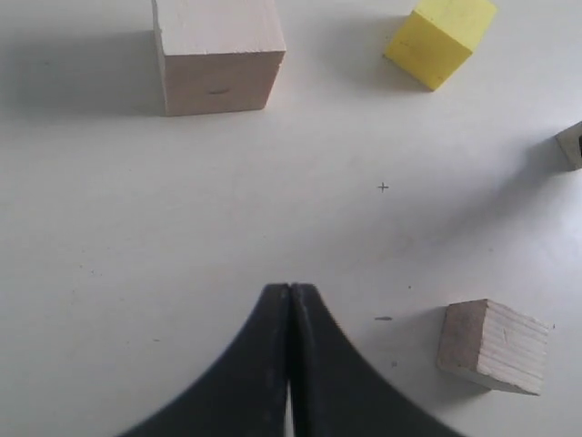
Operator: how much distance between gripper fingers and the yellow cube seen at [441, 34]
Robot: 31.9 cm
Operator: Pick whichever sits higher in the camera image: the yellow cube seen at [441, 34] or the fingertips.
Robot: The yellow cube seen at [441, 34]
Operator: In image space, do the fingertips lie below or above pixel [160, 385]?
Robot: Above
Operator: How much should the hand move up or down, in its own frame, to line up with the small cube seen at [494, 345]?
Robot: Down by 12.4 cm
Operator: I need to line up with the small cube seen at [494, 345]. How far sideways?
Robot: Right by 13.4 cm
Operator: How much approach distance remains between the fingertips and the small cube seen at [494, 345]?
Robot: 14.5 cm
